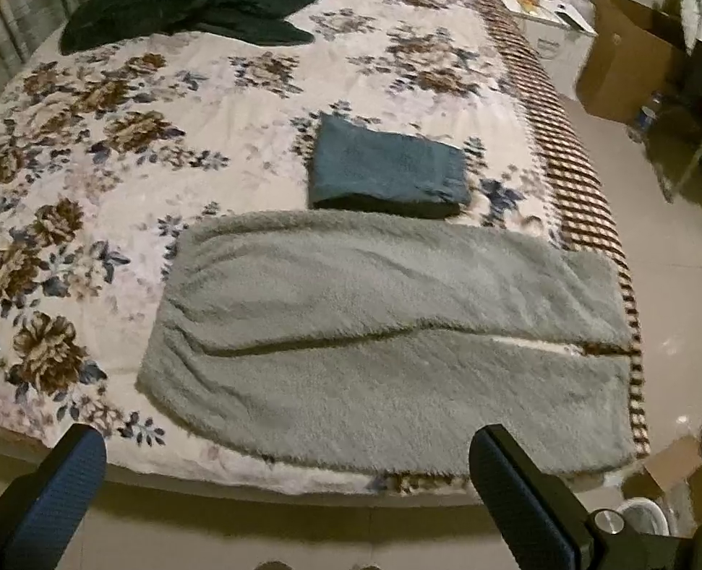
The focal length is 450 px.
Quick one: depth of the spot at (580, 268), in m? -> 0.810 metres
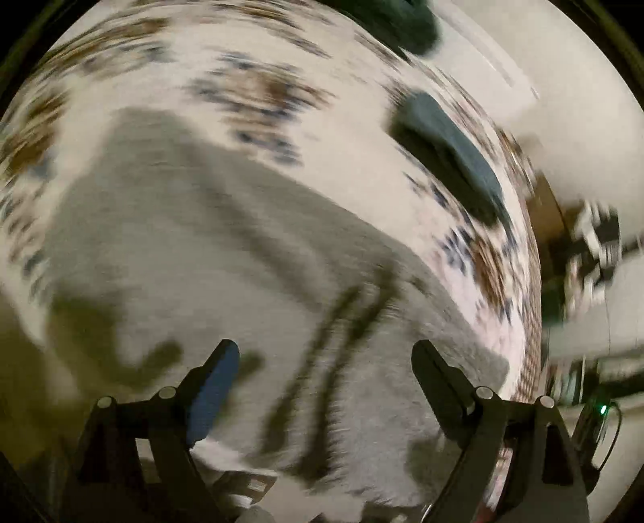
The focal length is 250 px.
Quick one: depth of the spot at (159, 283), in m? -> 0.158 metres
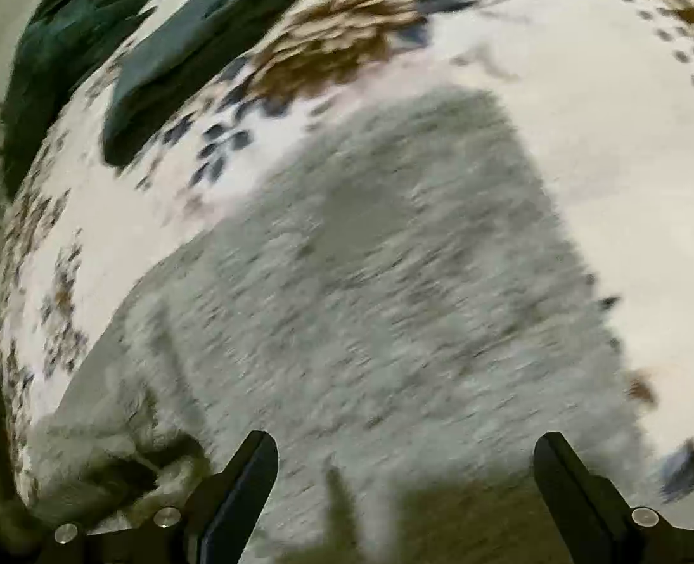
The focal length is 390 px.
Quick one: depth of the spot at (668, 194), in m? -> 0.185 metres
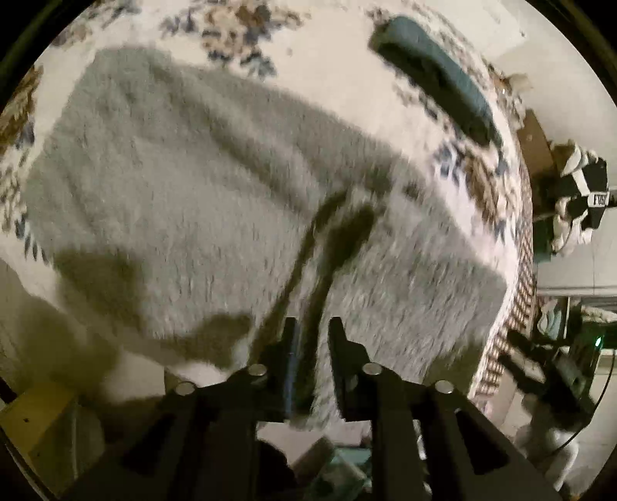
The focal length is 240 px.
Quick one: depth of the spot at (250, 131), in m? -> 0.171 metres
